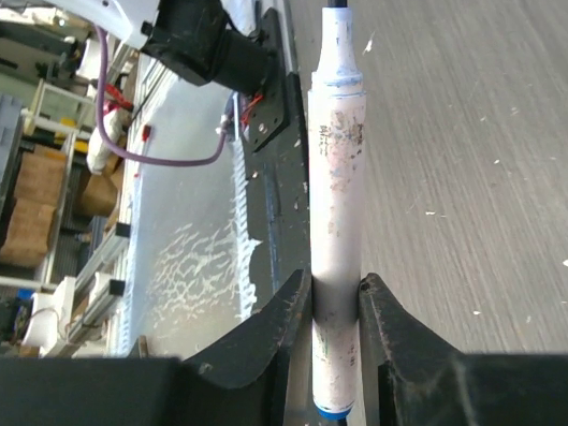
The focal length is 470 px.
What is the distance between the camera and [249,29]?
65.6cm

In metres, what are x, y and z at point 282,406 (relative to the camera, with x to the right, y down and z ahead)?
(0.000, 0.028, 0.067)

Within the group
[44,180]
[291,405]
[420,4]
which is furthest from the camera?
[44,180]

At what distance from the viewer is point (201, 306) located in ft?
1.873

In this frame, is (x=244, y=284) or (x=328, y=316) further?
(x=244, y=284)

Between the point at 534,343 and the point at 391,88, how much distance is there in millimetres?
235

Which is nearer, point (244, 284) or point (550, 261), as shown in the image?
point (550, 261)

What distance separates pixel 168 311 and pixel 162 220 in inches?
6.82

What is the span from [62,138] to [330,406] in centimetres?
465.9

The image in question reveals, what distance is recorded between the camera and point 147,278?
0.760 m

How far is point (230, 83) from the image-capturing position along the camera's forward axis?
1.788ft

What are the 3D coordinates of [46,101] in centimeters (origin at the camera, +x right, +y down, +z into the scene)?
(-206.1, -97.9, 438.3)

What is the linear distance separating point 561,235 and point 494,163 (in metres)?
0.065

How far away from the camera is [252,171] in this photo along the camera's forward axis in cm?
54.5

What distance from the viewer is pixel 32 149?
156.84 inches

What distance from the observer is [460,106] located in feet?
1.029

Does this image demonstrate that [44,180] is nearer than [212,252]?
No

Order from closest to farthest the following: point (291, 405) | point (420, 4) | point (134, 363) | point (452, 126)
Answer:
1. point (134, 363)
2. point (291, 405)
3. point (452, 126)
4. point (420, 4)

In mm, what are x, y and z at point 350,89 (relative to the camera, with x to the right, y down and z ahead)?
(16, -29, 110)

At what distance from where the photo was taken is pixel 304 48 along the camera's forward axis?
52.8 centimetres

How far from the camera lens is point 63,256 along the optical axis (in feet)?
12.979

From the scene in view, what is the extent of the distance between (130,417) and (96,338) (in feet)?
3.318

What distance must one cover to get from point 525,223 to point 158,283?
22.39 inches
